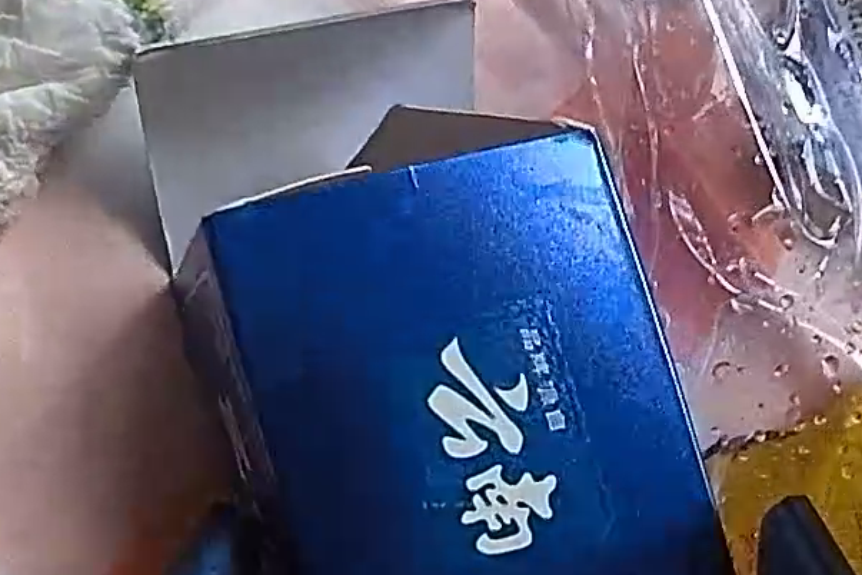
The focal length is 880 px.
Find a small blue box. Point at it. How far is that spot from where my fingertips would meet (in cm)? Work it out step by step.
Where the fingertips would meet: at (507, 526), depth ≈ 13.1 cm
Small blue box: at (428, 339), depth ≈ 10.7 cm
Forward = object depth - fingertip depth = 10.7 - 13.1 = -2.4 cm
Right of the fingertips ≈ -1.0 cm
Down from the fingertips ≈ -3.0 cm
Distance = √(forward² + right² + down²) = √((-2.4)² + (-1.0)² + (-3.0)²) = 4.0 cm
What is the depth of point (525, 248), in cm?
11.3
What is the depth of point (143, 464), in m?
0.13
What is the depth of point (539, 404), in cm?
11.0
